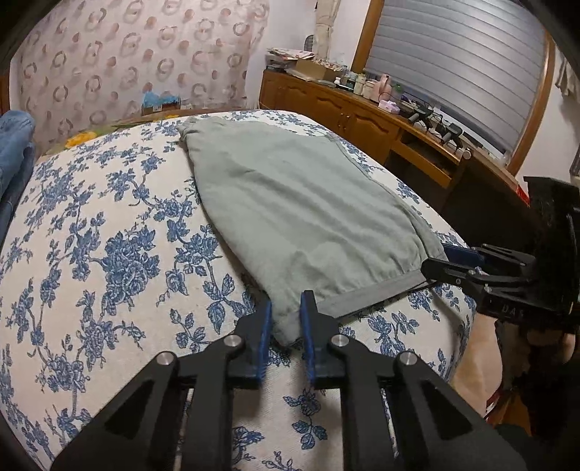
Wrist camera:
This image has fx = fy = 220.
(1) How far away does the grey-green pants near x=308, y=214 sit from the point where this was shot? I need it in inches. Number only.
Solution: 7.4
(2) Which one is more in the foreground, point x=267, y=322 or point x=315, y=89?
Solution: point x=267, y=322
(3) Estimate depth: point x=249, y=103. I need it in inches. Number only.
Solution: 75.1
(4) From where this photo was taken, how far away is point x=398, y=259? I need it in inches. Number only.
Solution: 6.8
